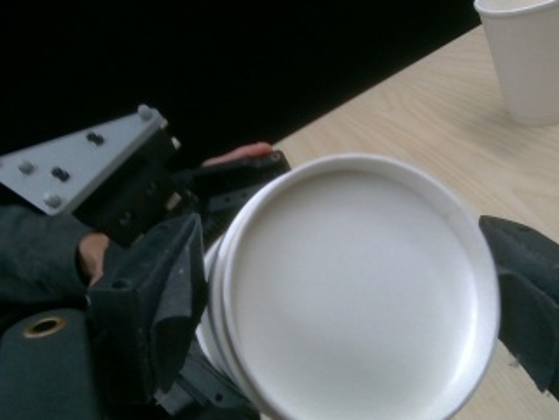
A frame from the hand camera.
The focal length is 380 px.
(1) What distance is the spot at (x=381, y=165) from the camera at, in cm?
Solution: Estimated at 8.2 cm.
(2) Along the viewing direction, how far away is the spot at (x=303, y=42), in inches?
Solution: Looks like 24.0 in.
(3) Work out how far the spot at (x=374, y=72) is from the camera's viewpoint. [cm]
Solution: The camera is 63.8 cm from the spot at (x=374, y=72).
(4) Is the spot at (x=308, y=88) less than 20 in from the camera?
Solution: Nope.
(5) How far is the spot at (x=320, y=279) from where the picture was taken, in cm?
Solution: It's 7.9 cm away.
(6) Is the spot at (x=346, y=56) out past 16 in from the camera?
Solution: Yep.
